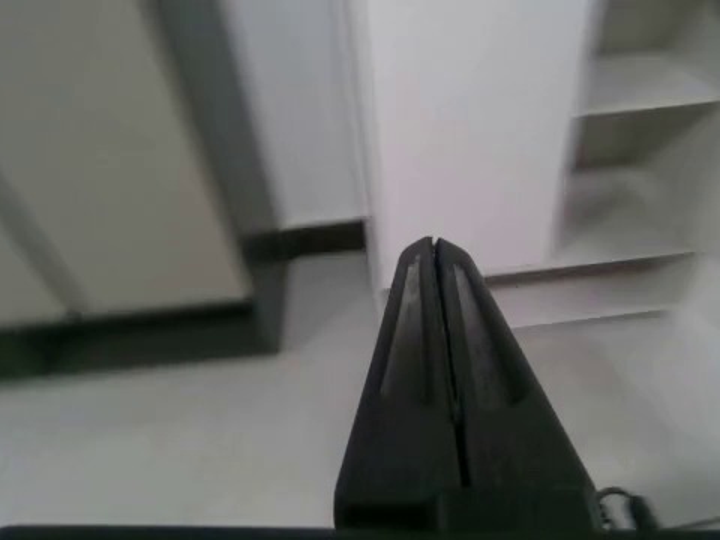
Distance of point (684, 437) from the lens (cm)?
70 centimeters.
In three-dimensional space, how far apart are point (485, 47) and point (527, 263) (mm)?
348 millimeters.
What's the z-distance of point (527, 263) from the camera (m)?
0.77 meters.
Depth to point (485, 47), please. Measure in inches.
22 inches.
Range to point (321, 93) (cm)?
89 centimeters.
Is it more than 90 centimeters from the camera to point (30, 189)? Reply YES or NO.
NO.
